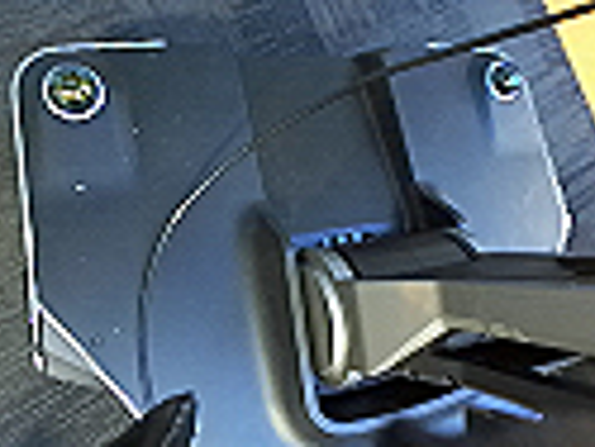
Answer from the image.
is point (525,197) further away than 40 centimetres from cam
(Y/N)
Y

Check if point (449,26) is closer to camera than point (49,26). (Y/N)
N

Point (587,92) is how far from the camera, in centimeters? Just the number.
114

